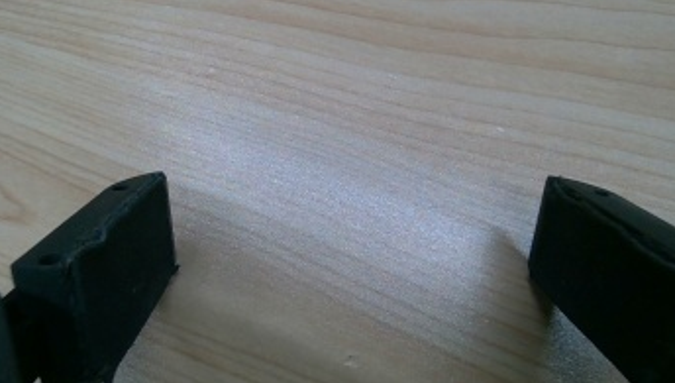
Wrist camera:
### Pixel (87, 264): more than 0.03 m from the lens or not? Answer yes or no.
yes

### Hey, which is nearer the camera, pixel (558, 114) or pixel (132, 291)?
pixel (132, 291)

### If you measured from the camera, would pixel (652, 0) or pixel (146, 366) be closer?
pixel (146, 366)

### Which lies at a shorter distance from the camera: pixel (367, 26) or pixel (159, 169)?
pixel (159, 169)

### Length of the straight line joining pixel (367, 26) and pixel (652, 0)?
0.094 m

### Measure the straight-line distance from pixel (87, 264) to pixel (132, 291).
0.014 m

